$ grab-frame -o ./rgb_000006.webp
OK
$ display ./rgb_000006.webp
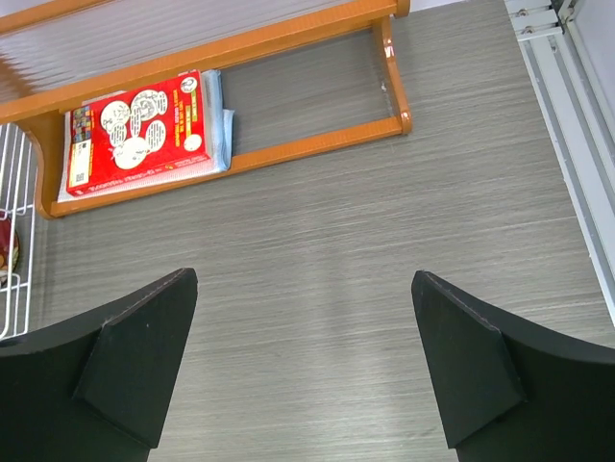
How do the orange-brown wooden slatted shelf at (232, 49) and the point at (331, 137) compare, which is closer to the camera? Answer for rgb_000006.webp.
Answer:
orange-brown wooden slatted shelf at (232, 49)
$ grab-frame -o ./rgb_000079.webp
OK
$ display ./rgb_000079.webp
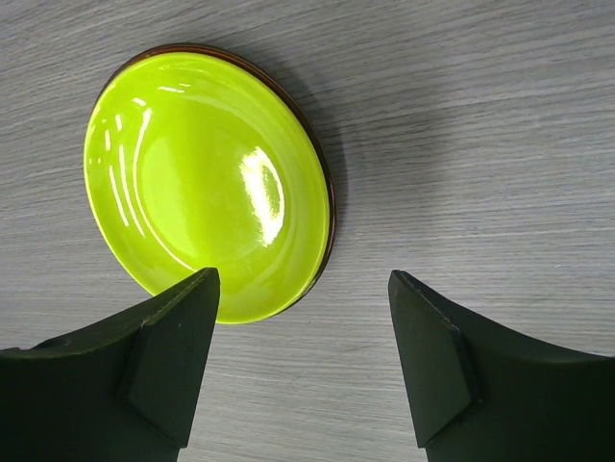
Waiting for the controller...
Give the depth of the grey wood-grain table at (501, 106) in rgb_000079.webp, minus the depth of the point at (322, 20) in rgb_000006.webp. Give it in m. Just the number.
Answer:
-0.179
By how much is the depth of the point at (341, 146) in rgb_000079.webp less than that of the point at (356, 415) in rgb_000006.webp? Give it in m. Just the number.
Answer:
0.182
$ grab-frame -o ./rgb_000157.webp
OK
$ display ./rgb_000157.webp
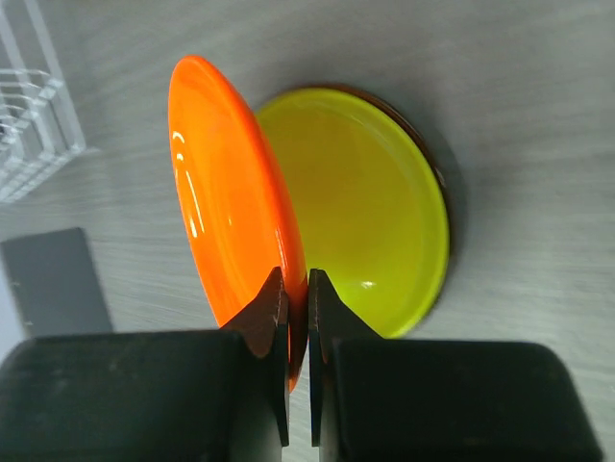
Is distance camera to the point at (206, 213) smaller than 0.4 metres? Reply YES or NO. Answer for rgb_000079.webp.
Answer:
YES
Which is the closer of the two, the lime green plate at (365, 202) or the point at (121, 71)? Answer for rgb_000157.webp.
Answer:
lime green plate at (365, 202)
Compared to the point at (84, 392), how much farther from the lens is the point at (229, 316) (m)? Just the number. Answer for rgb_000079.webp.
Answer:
0.165
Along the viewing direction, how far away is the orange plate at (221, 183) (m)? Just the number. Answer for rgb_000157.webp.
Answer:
0.196
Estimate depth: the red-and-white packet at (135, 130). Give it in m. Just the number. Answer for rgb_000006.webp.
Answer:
0.487
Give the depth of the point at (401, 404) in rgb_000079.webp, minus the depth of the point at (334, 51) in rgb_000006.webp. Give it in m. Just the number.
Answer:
-0.270
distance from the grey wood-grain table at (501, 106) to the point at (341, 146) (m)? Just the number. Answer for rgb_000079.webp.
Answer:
0.075
